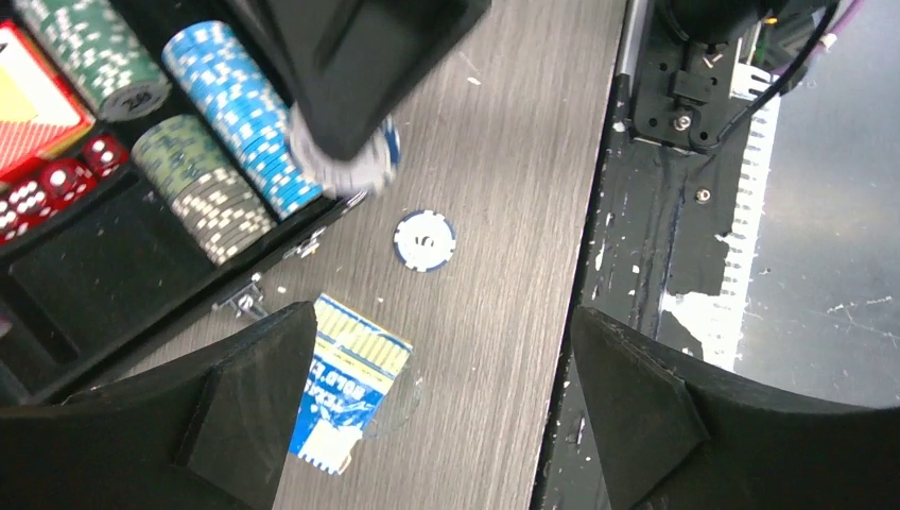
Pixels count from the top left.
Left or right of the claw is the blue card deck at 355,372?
Left.
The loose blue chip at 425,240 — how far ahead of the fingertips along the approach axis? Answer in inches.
4.7 in.
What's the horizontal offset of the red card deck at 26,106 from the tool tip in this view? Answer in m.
Left by 0.222 m.
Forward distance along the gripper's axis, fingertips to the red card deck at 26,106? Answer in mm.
135 mm.
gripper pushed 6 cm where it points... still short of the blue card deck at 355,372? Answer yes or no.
No.
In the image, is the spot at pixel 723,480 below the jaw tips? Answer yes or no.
Yes.
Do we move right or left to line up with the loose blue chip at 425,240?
Left.
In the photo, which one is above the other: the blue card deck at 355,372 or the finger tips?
The finger tips.
